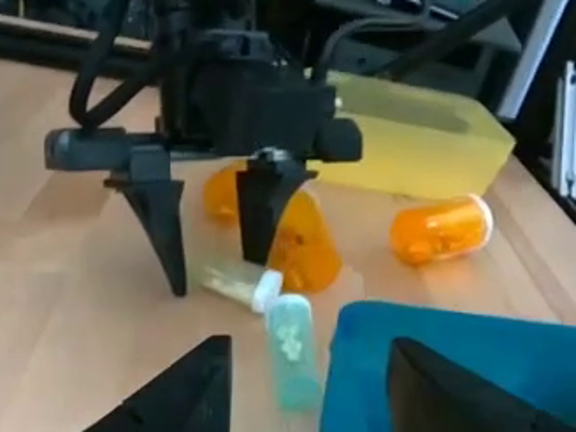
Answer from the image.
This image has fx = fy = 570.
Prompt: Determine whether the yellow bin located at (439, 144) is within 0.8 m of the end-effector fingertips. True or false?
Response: true

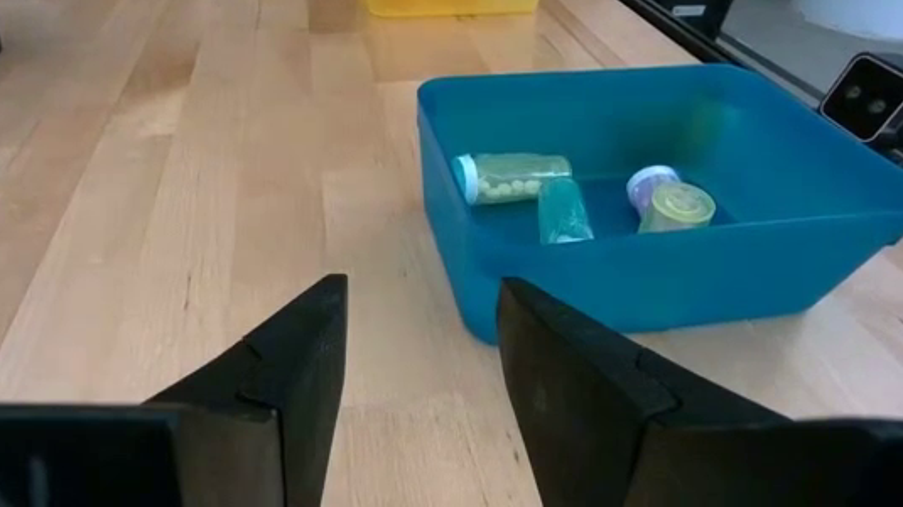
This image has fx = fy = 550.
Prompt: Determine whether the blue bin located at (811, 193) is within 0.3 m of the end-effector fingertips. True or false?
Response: true

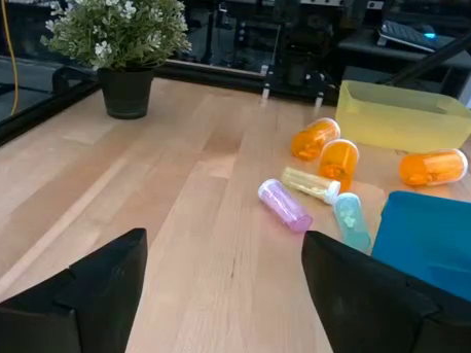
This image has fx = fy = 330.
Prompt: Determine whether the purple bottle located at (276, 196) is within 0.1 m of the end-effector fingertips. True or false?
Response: false

